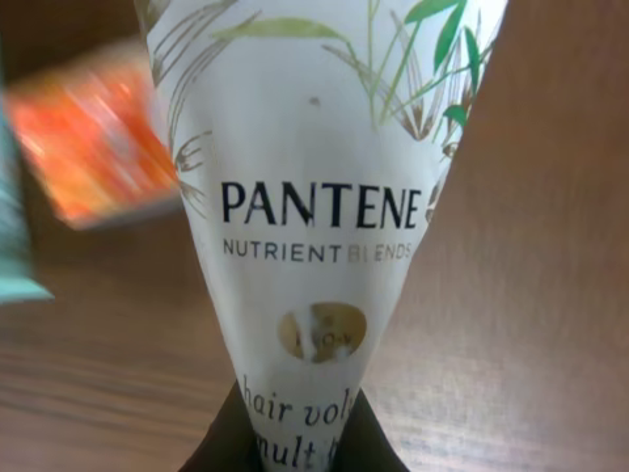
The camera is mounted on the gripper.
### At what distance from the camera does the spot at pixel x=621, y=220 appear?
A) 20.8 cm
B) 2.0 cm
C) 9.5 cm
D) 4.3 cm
A) 20.8 cm

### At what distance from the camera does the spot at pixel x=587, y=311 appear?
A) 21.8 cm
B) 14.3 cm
A) 21.8 cm

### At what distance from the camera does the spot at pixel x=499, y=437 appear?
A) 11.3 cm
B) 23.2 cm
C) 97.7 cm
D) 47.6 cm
B) 23.2 cm

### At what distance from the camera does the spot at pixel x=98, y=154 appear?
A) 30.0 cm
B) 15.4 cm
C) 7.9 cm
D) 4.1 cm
B) 15.4 cm

